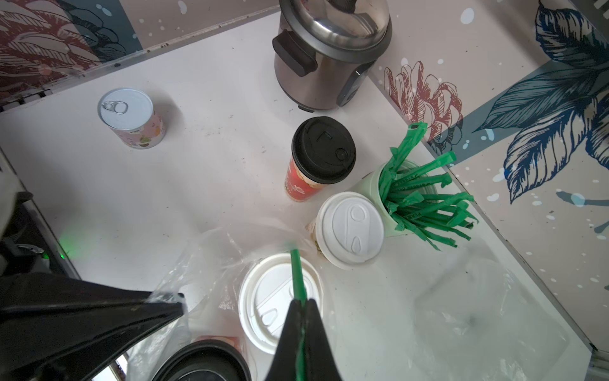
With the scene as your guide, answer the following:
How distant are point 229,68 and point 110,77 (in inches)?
8.76

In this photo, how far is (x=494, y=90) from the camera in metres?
0.440

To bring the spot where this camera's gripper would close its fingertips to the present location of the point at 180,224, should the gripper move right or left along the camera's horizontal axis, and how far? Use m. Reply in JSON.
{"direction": "left", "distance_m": 0.213}

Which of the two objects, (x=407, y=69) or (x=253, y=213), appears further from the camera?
(x=407, y=69)

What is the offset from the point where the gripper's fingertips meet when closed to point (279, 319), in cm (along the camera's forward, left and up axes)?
(11.1, 2.3, -6.7)

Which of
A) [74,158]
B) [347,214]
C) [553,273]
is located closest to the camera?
[347,214]

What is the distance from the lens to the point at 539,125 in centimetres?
41.6

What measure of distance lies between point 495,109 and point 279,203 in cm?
49.2

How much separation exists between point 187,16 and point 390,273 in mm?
703

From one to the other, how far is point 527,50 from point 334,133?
1.325 feet

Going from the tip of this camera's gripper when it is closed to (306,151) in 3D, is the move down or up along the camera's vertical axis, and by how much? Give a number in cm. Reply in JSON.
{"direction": "up", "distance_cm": 9.2}

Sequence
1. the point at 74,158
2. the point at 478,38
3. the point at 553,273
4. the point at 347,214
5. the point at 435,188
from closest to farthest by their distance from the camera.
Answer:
the point at 347,214 < the point at 435,188 < the point at 74,158 < the point at 478,38 < the point at 553,273

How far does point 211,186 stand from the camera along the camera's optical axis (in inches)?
15.72

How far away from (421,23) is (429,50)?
2.17 inches

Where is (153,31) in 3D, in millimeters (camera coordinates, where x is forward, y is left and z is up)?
(476, 334, 325)

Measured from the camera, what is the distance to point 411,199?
260 mm

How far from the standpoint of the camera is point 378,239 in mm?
254

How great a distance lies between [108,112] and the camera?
13.10 inches

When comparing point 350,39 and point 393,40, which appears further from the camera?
point 393,40

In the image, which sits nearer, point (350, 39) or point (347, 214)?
point (347, 214)

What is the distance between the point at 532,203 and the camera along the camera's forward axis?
49.1 centimetres

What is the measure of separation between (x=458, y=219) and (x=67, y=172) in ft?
1.921

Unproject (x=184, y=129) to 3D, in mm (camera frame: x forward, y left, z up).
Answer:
(416, 231, 107)

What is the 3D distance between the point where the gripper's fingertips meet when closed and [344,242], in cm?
15.5

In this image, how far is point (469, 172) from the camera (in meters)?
0.556

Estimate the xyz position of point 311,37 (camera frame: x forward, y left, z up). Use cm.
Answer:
(32.7, -1.3, 21.4)

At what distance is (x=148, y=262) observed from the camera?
0.344 metres
